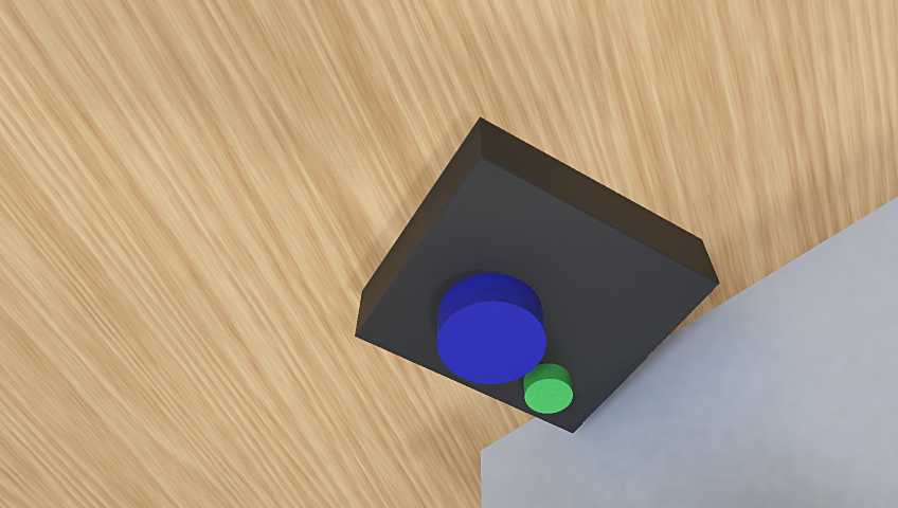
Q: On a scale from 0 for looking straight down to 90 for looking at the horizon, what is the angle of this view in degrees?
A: 35°
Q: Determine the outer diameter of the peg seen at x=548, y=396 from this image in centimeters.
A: 1.5 cm
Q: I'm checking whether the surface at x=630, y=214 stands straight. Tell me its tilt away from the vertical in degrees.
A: 0°
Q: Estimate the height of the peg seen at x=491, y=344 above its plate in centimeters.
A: 1.4 cm
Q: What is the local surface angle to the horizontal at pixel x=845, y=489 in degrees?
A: 90°
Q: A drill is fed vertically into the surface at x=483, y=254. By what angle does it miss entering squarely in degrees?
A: 0°
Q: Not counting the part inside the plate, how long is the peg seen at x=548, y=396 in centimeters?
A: 0.7 cm
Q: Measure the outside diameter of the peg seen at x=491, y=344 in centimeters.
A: 3.2 cm
